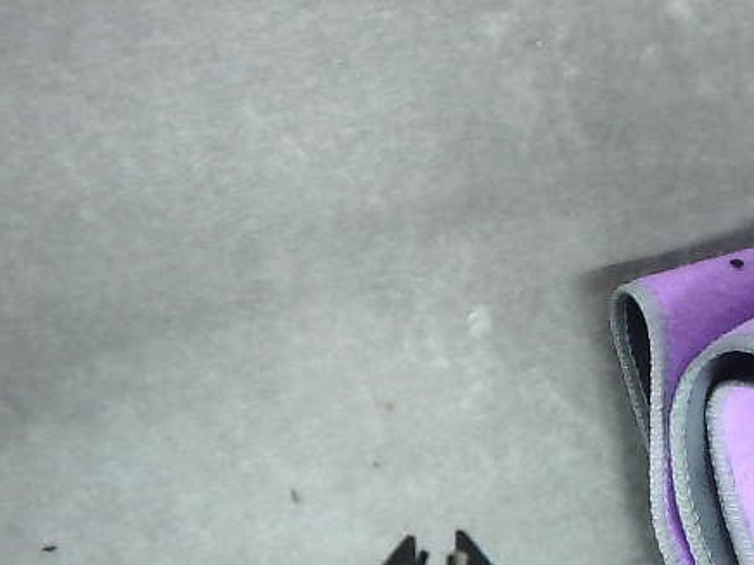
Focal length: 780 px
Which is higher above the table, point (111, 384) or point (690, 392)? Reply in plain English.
It's point (690, 392).

